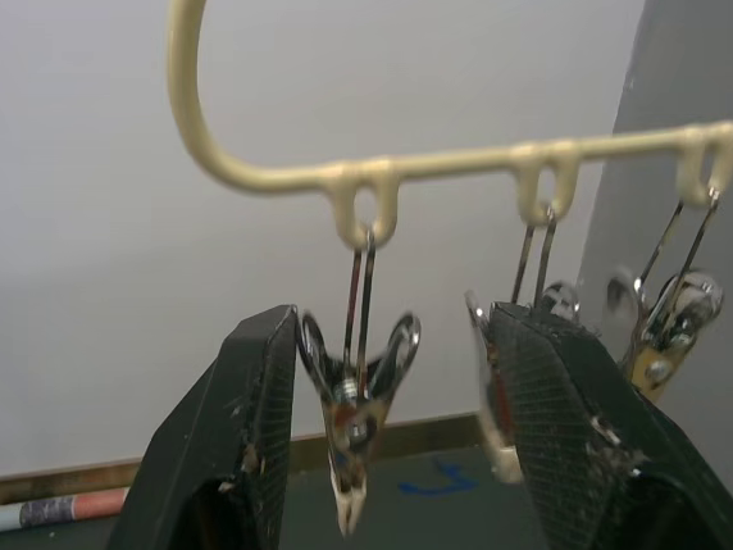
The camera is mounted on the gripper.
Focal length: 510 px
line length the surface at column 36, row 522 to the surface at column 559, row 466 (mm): 1149
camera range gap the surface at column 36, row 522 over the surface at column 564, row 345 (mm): 838
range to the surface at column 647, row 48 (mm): 801
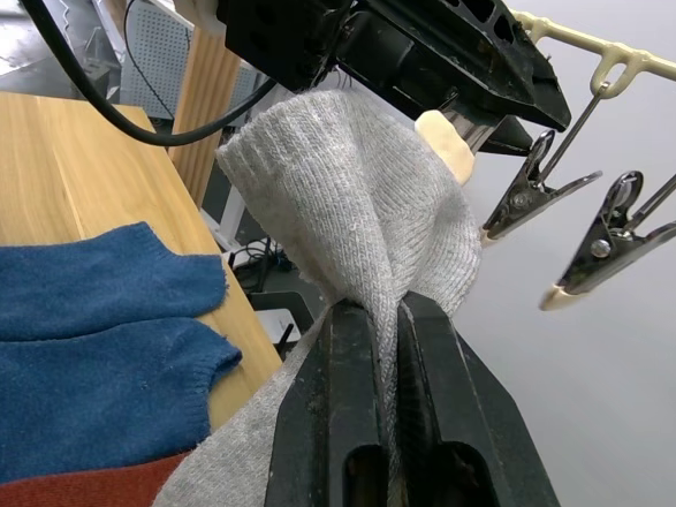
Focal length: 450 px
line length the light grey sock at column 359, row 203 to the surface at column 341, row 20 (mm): 60
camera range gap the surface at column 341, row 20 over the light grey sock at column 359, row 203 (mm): 29
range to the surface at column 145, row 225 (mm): 344
